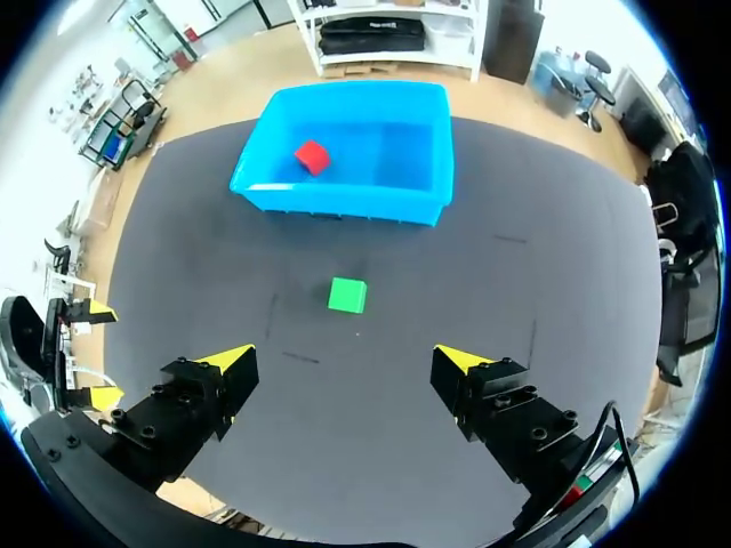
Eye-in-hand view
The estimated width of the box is 0.036m.
